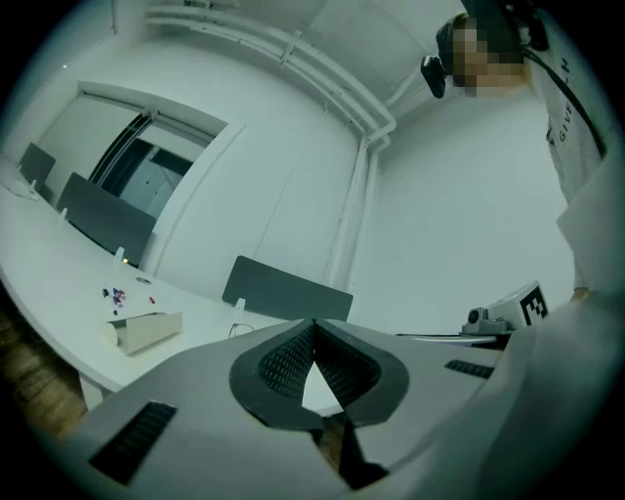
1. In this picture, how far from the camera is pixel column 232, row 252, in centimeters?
The depth is 78.2 centimeters.
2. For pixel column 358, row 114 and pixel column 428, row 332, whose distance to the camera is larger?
It's pixel column 358, row 114.
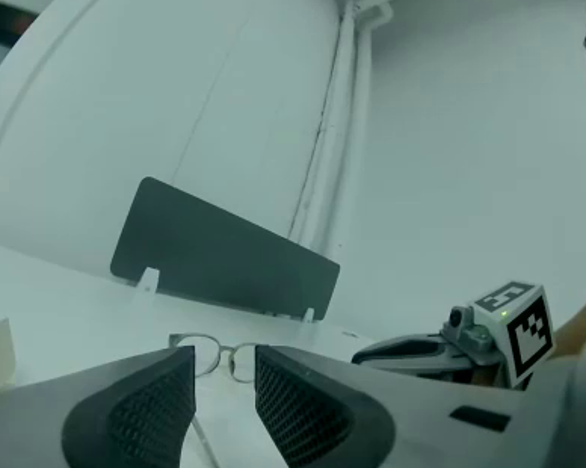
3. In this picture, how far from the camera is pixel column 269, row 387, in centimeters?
The depth is 9.7 centimeters.
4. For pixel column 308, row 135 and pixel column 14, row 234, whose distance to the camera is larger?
It's pixel column 308, row 135.
